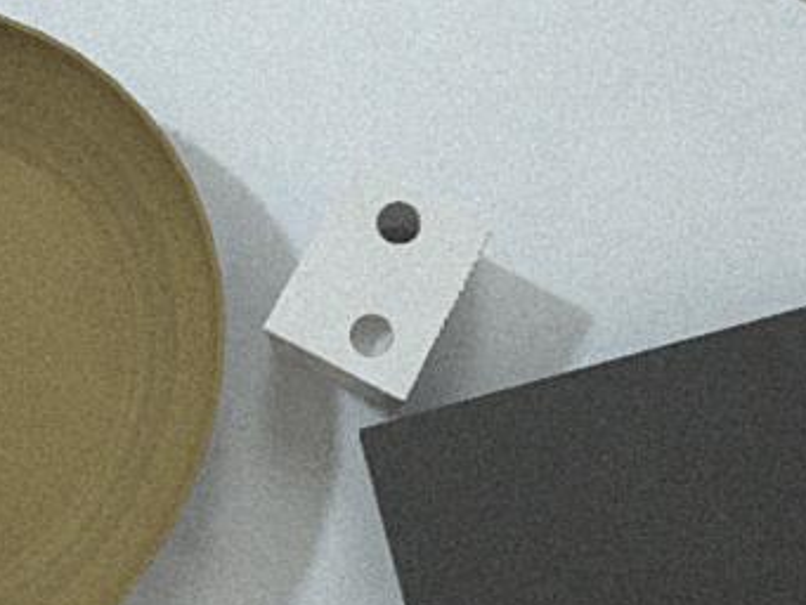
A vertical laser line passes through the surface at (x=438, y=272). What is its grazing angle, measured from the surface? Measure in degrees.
90

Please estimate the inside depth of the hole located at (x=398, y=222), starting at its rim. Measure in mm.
28

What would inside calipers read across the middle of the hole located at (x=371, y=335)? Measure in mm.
15

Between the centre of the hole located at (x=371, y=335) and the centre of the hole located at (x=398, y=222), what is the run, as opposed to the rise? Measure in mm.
40

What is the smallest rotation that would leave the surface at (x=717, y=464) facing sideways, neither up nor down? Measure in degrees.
90

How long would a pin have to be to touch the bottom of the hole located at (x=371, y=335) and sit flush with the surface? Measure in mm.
7

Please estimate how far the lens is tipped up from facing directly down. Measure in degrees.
13

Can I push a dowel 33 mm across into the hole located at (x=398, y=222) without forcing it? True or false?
false

